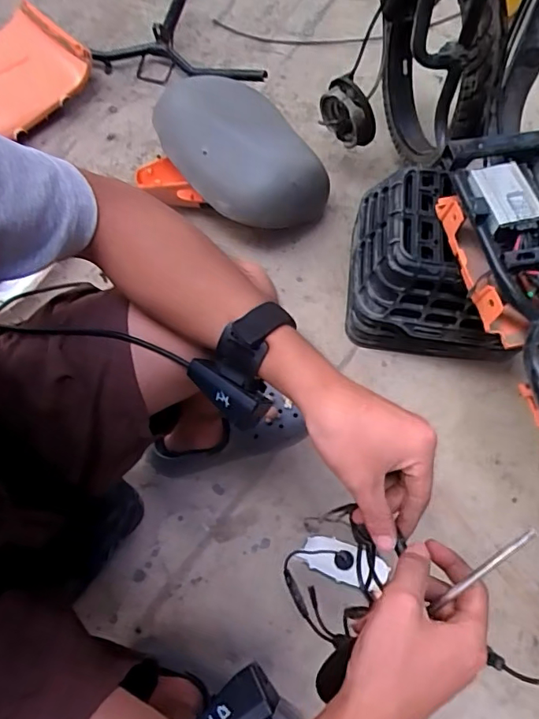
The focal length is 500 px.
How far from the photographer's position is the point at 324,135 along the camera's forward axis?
40.39 inches

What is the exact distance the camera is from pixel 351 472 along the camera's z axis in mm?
347

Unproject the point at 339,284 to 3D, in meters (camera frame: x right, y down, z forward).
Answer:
(0.130, -0.139, 0.932)

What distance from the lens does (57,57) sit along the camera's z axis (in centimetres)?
100.5

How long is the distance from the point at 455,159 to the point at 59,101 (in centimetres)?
81.5

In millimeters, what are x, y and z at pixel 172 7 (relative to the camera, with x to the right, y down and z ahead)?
(-225, -814, 1157)

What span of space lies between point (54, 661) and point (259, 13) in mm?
1286

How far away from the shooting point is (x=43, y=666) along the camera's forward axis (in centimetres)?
39.3

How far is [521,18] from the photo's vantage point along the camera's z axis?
0.61 m

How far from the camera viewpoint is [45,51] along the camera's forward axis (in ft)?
3.33

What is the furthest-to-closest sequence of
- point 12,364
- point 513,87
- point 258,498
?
point 258,498, point 513,87, point 12,364

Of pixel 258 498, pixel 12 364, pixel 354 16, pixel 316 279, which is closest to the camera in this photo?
pixel 12 364

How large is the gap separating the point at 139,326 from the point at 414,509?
0.860 feet

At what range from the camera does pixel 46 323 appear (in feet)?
1.48

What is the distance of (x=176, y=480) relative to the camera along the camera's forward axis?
805 millimetres

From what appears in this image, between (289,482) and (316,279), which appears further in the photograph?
(316,279)

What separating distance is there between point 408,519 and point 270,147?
2.123ft

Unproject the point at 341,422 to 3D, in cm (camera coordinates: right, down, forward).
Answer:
(5.0, 4.4, 34.3)

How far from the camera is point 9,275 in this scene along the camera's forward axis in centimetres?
35.3

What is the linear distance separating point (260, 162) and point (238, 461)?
0.49m

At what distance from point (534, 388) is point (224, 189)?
58.1cm

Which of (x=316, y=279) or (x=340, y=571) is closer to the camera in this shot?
(x=340, y=571)
